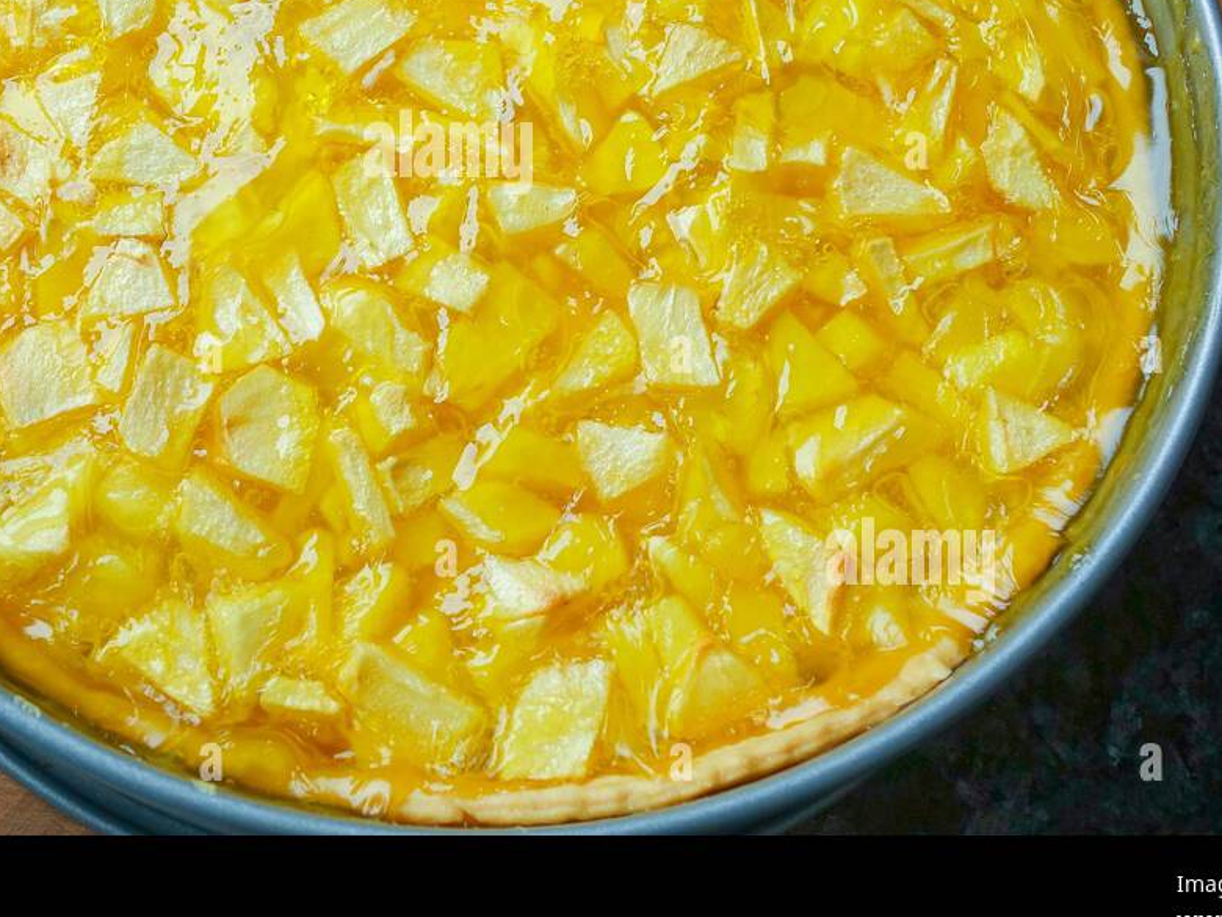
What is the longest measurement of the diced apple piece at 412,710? 2.6 centimeters
